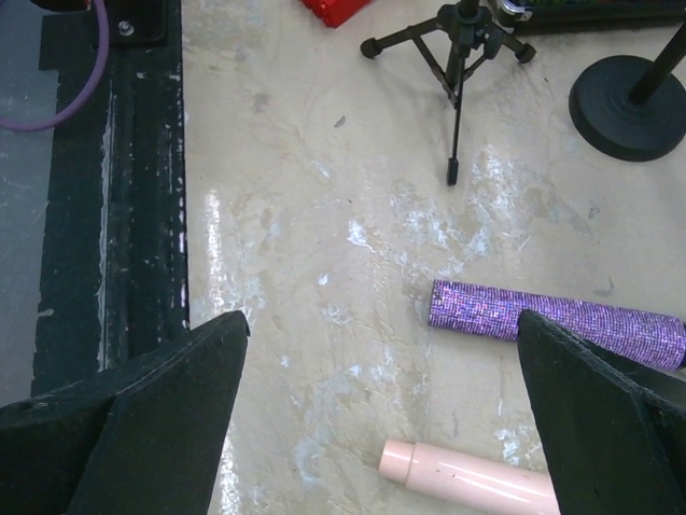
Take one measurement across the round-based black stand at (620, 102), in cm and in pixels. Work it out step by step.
True size ≈ 10.6 cm
Opposite edges: (580, 76), (680, 141)
Size in the image = √((680 − 580)² + (141 − 76)²) = 119 px
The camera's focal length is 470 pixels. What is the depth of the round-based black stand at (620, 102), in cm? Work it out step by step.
Depth = focal length × true size ÷ size in the image = 470 × 10.6 ÷ 119 = 41.9 cm
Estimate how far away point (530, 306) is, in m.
0.337
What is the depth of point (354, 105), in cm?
43.5
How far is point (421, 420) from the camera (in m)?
0.347
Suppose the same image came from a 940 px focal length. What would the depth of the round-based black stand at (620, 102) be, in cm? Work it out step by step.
Depth = focal length × true size ÷ size in the image = 940 × 10.6 ÷ 119 = 83.7 cm
